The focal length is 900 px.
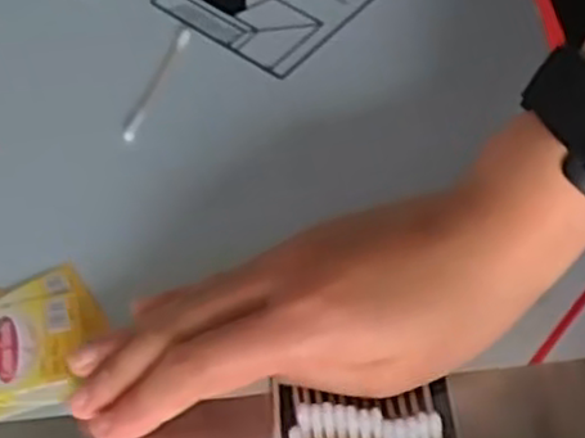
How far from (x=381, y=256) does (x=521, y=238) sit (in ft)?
0.15

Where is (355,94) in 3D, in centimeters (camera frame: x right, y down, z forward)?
(2.9, -5.8, 42.0)

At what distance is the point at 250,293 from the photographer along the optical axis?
0.982 feet

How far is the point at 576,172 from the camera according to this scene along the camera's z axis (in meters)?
0.28

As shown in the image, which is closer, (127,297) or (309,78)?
(127,297)

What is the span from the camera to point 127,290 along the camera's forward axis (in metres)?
0.35

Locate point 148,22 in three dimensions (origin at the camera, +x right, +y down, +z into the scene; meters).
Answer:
(-0.070, -0.096, 0.452)

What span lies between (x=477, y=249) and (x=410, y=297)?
0.090 feet

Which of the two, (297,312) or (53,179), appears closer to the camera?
(297,312)

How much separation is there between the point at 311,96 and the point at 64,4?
0.14 meters

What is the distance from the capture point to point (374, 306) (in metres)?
0.28

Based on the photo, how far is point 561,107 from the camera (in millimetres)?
287

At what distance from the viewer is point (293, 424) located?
30.6cm

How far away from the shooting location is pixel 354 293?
0.936ft

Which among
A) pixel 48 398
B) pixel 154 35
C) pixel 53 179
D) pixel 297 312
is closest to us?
pixel 297 312

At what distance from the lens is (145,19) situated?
455mm

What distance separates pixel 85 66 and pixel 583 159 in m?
0.25

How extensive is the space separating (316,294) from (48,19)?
9.77 inches

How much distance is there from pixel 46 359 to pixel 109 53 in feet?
0.54

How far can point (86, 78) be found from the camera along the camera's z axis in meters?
0.43

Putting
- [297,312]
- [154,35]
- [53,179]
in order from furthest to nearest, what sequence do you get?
1. [154,35]
2. [53,179]
3. [297,312]

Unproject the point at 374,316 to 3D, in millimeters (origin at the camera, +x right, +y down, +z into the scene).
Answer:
(26, 31, 284)

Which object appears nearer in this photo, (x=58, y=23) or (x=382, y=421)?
(x=382, y=421)
